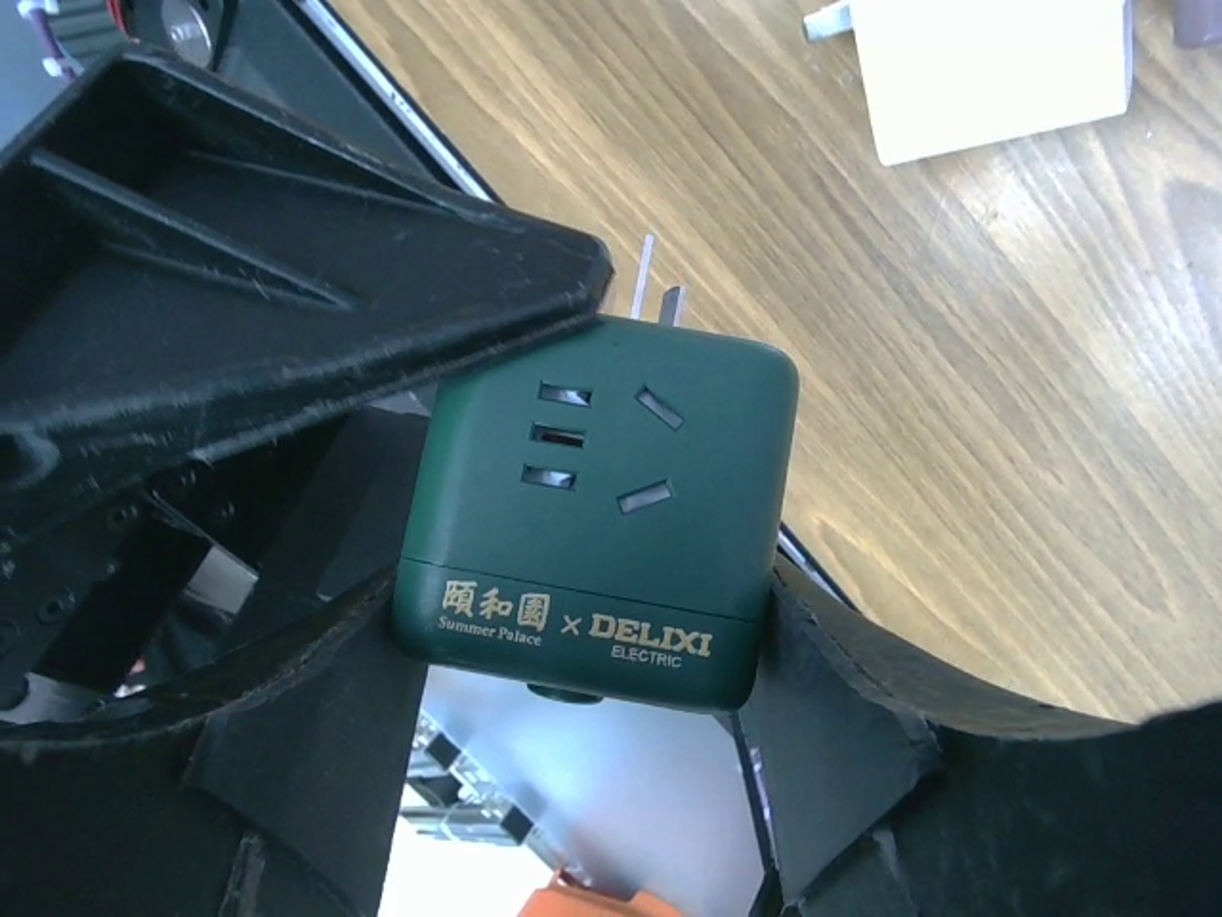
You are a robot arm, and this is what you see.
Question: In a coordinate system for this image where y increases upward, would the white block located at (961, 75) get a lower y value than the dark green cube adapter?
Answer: no

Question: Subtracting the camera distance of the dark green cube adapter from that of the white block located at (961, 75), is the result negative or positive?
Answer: positive

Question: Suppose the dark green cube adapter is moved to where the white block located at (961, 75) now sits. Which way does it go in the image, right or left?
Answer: right

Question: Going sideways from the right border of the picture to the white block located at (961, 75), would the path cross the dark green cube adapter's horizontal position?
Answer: no

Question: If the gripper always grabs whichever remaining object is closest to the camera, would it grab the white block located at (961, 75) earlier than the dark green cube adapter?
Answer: no

